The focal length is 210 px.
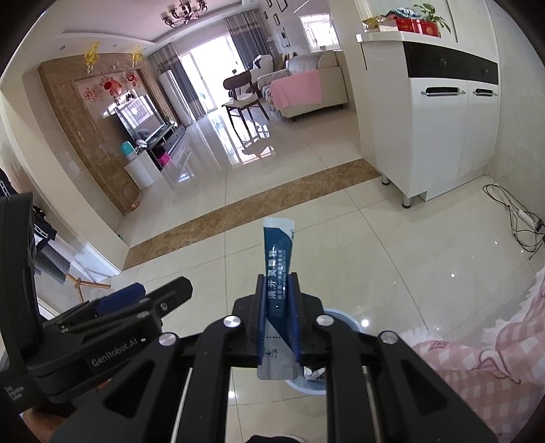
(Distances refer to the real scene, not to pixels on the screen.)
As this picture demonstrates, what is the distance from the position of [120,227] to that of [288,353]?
2696mm

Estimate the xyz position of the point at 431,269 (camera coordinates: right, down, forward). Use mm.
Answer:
(684, 178, 714)

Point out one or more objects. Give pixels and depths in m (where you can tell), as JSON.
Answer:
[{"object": "cloth", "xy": [483, 368]}, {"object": "blue sachet", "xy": [277, 259], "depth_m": 0.130}]

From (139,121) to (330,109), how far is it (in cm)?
332.9

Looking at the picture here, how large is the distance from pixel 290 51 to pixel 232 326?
14.820 feet

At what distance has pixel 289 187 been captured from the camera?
1410 millimetres

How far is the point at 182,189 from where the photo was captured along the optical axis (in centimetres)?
201.0

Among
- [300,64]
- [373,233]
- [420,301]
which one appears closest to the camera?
[420,301]

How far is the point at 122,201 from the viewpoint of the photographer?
2210 mm

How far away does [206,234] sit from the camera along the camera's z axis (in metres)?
1.347

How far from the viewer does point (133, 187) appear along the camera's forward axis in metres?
2.442

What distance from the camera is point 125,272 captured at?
139.5 cm

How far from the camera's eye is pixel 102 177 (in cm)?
190.3

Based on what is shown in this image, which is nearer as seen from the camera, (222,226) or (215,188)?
(222,226)

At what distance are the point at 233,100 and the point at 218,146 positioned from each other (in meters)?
0.719

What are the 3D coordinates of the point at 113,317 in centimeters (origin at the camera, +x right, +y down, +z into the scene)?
(-8.2, 4.5, 7.6)

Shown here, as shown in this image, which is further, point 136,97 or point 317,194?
point 136,97

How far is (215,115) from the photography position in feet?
14.170
